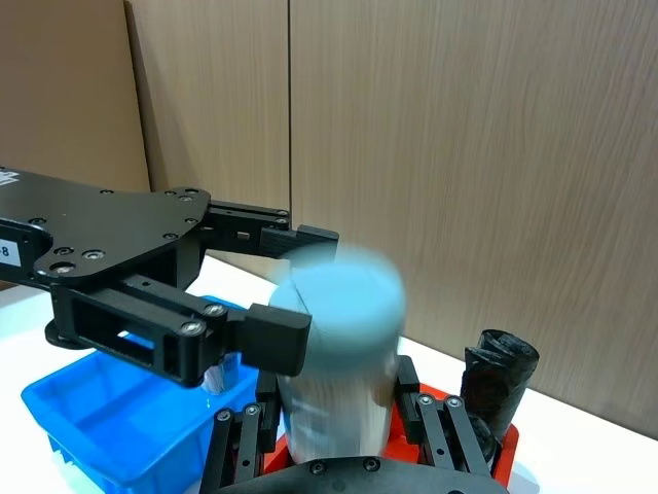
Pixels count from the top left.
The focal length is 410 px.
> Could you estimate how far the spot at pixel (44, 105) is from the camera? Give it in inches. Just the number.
27.4
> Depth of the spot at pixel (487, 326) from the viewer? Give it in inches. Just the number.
20.9
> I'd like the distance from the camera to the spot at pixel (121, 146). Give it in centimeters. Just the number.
82.4
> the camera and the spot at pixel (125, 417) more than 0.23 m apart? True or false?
true
